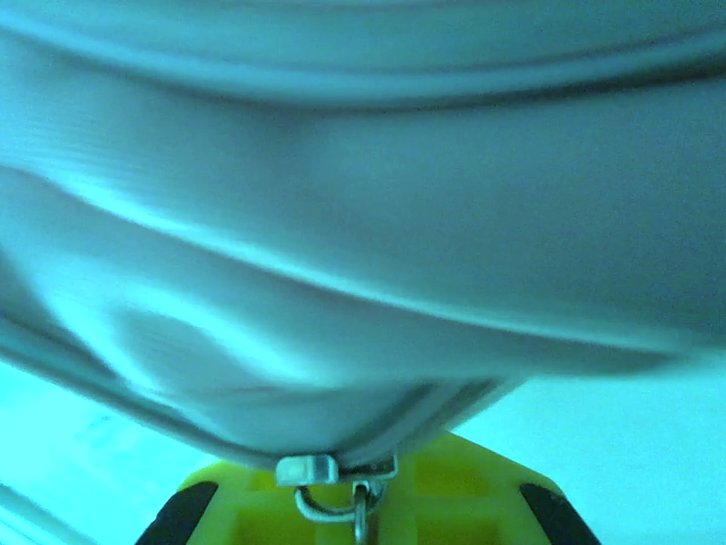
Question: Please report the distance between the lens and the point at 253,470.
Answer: 6.7 cm

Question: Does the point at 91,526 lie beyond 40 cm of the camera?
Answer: No

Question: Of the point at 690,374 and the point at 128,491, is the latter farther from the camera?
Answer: Yes

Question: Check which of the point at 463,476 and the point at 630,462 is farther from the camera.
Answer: The point at 630,462

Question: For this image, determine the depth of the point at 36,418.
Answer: 21.3 cm

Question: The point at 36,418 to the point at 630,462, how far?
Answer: 25.0 cm

